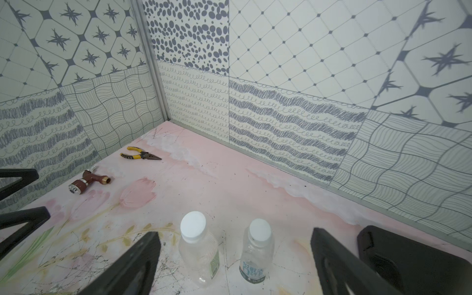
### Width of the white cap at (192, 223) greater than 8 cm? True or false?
false

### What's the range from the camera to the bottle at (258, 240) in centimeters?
about 27.4 cm

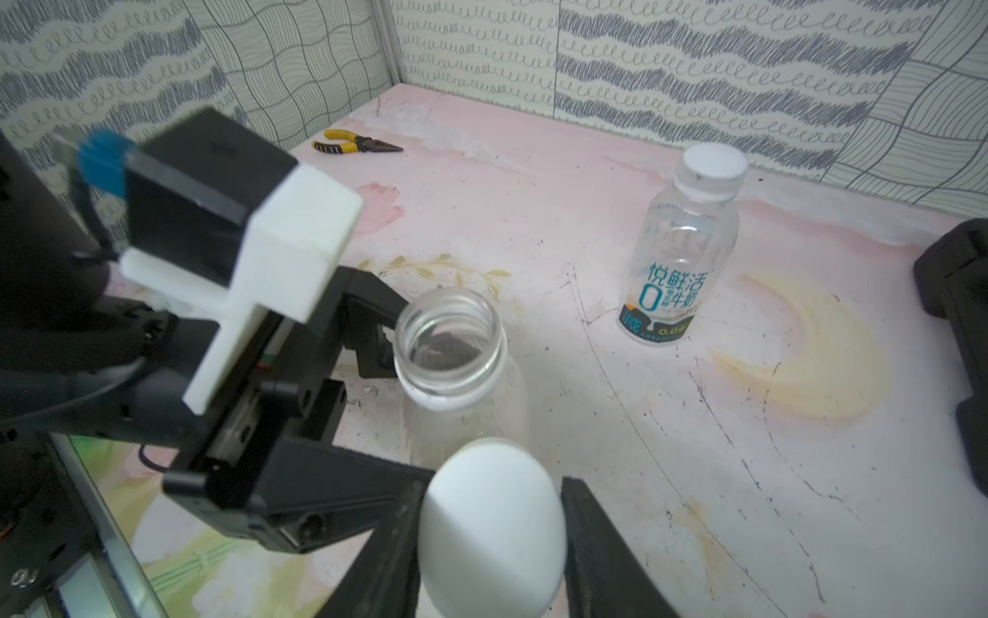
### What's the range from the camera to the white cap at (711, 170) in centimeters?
about 21.9 cm

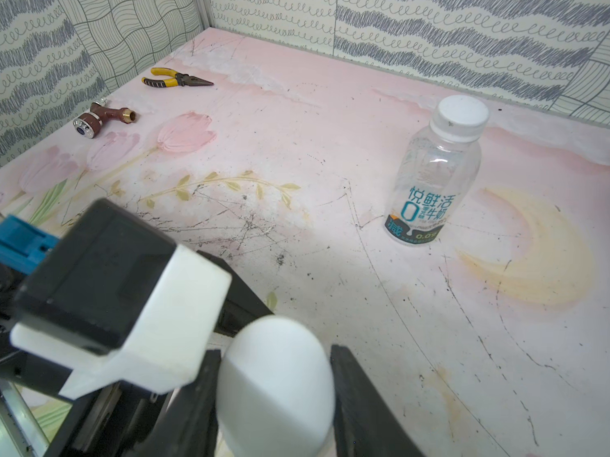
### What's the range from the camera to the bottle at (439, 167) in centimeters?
about 25.0 cm

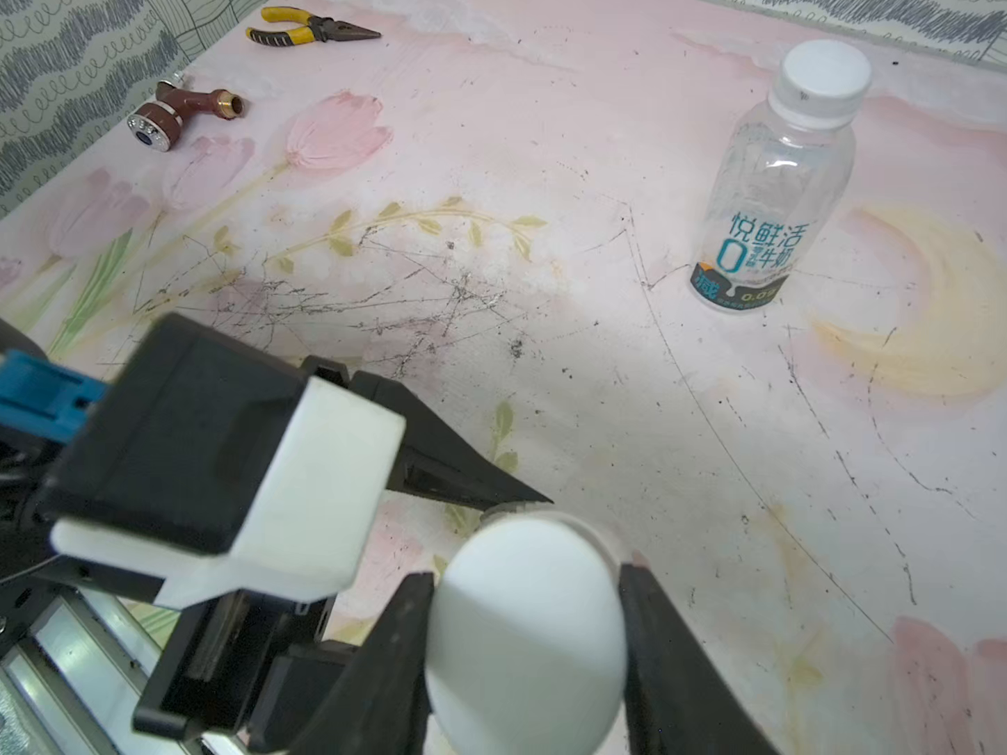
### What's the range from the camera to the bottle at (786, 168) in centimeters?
about 24.2 cm

